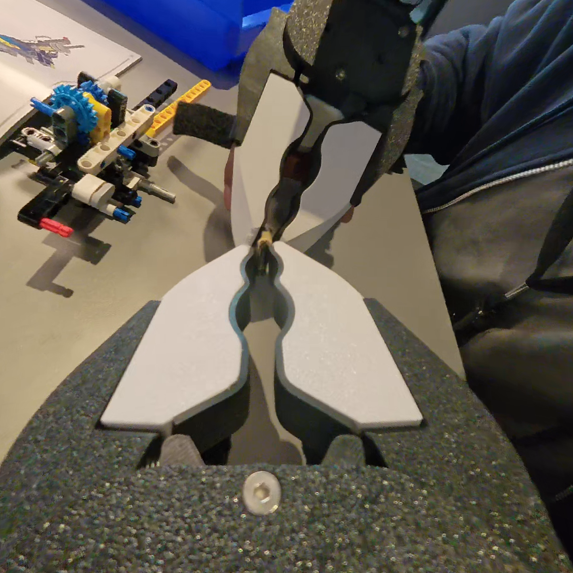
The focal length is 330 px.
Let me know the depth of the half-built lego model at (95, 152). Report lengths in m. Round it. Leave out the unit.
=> 0.16
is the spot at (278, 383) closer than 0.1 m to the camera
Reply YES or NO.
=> YES.
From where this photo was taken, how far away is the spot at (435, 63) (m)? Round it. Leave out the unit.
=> 0.32
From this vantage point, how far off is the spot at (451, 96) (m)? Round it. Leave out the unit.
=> 0.34
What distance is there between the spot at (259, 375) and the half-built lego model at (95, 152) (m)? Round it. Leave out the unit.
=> 0.14
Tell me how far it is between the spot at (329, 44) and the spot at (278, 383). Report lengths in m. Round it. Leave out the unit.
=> 0.16
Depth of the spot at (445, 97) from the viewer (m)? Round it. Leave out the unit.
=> 0.33
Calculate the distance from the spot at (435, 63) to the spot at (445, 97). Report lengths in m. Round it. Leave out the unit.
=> 0.03
